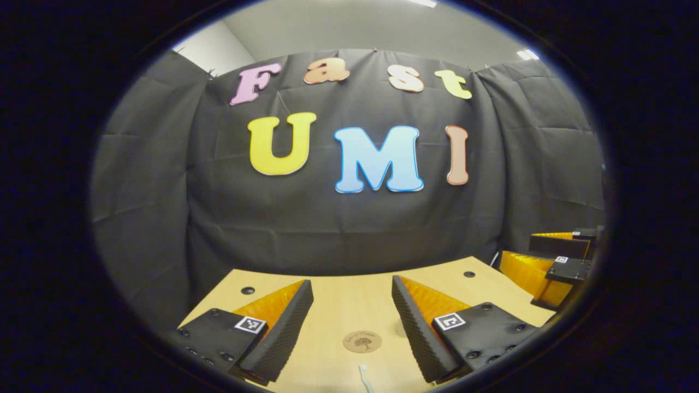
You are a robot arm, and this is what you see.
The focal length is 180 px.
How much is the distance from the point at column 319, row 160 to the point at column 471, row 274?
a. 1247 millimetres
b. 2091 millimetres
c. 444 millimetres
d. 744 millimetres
d. 744 millimetres
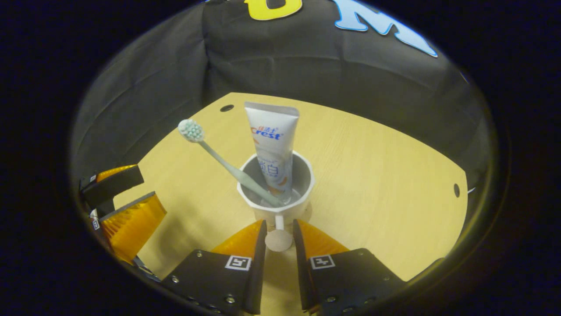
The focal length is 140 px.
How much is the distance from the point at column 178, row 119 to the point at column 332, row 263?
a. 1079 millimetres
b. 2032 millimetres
a. 1079 millimetres
